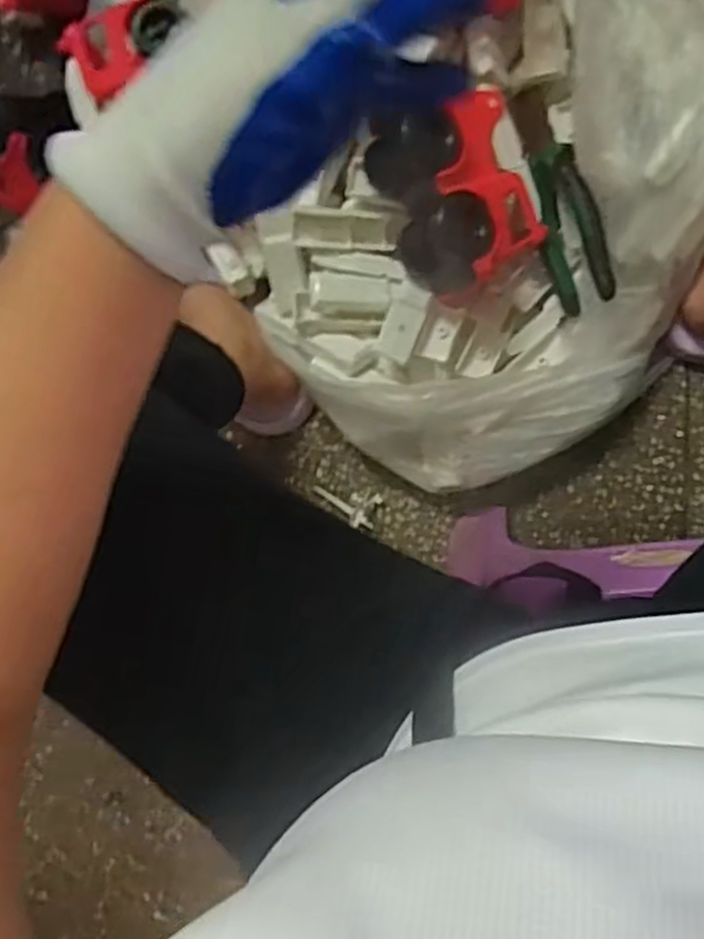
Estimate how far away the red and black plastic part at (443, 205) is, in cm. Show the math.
Edges: (399, 114), (459, 297)
Actual span: about 15.3 cm
Apparent span = sqrt((459 - 399)^2 + (297 - 114)^2) = 193 px
Focal length: about 790 px
Depth = focal length * actual span / apparent span = 790 * 15.3 / 193 = 62.6 cm
